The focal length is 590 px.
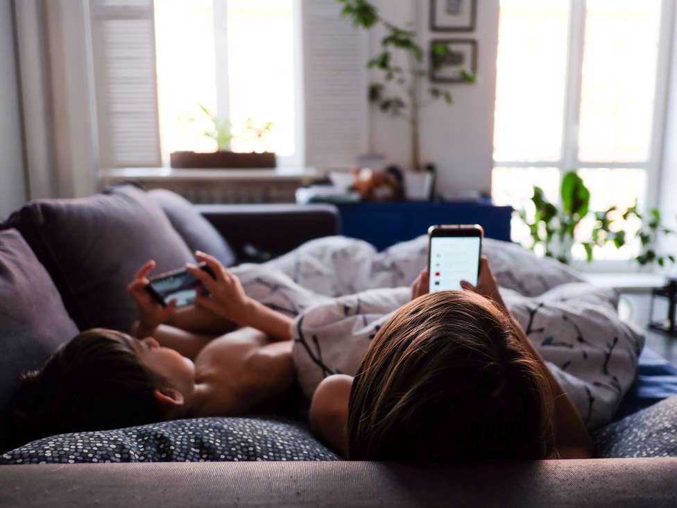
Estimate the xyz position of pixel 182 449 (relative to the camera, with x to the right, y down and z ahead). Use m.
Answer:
(-0.18, 0.22, 0.67)

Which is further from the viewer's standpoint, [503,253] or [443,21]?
[443,21]

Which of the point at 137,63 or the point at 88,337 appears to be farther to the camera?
the point at 137,63

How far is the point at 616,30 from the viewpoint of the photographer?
3939mm

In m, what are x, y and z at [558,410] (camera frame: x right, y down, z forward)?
(0.34, 0.24, 0.92)

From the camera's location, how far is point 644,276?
13.4 feet

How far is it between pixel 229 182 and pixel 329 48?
3.13 ft

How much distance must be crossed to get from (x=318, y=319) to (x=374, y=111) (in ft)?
8.38

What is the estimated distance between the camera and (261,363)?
114 centimetres

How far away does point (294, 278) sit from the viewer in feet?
5.86

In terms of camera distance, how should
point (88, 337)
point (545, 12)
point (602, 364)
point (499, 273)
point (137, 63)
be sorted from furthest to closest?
point (545, 12)
point (137, 63)
point (499, 273)
point (602, 364)
point (88, 337)

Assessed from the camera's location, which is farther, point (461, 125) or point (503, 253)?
point (461, 125)

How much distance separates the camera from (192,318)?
55.7 inches

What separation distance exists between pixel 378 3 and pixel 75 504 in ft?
11.1

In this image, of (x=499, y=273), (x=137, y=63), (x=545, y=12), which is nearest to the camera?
(x=499, y=273)

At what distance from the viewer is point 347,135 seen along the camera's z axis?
3455 millimetres

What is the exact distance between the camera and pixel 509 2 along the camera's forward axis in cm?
386

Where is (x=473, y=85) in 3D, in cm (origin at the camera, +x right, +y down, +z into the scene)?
(80, -101, 354)

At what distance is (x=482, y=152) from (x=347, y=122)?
855mm

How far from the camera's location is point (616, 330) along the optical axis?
3.92 feet

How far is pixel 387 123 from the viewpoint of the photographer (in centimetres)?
352

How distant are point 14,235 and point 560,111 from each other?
3.69 m

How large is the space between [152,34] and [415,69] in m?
1.49
